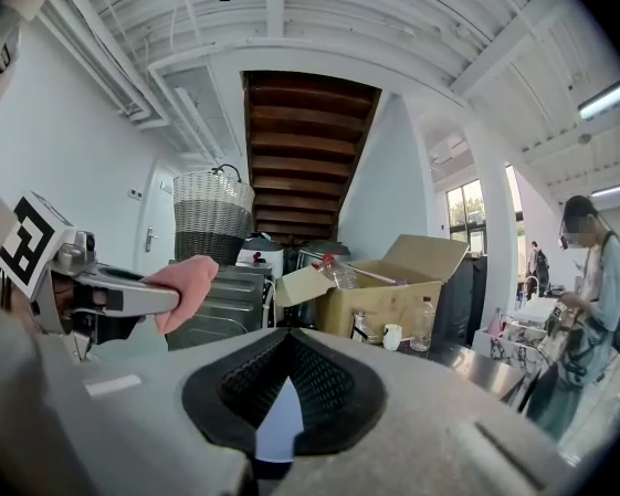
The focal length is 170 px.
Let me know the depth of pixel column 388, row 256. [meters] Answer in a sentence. The camera sees pixel column 388, row 256 at a depth of 1.15 meters.
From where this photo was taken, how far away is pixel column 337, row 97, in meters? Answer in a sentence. The image puts pixel column 337, row 97 at a depth of 1.21 meters.
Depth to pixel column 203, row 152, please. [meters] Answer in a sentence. In this image, the depth of pixel column 203, row 152 is roughly 1.89 meters.
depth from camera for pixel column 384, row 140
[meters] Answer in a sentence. The estimated depth of pixel column 384, row 140 from the camera is 1.41 meters.
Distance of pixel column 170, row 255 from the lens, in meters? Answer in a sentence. Seen from the camera, pixel column 170, row 255 lies at a depth of 2.11 meters.
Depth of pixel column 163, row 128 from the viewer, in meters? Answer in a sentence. Measured from the camera, pixel column 163, row 128 is 1.39 meters away.
